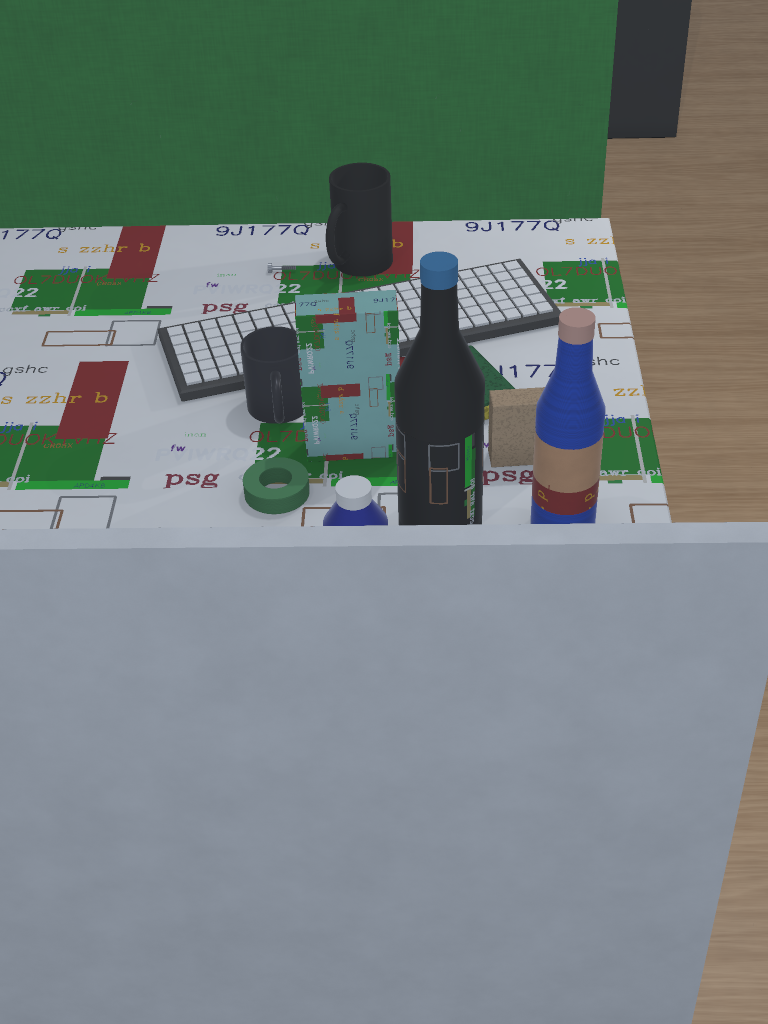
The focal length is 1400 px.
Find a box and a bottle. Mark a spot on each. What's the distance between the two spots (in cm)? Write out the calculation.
Box: at (512, 426), depth ≈ 134.8 cm
Bottle: at (439, 410), depth ≈ 114.8 cm
Difference across the image ≈ 7.8 cm
Depth difference = 134.8 - 114.8 = 20.0 cm
Total distance = √(difference across the image² + depth difference²) = √(7.8² + 20.0²) = 21.5 cm
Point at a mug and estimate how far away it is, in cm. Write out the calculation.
Position in the image: (360, 219)
Opposite edges: (359, 163), (359, 276)
Size in the image = 276 - 163 = 113 px
Physical size ≈ 13.1 cm
Distance from the camera = focal length × physical size / size in the image = 1400 × 13.1 / 113 = 162.3 cm
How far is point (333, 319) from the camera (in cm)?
128.7
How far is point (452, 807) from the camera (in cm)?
109.0
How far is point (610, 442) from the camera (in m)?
1.405
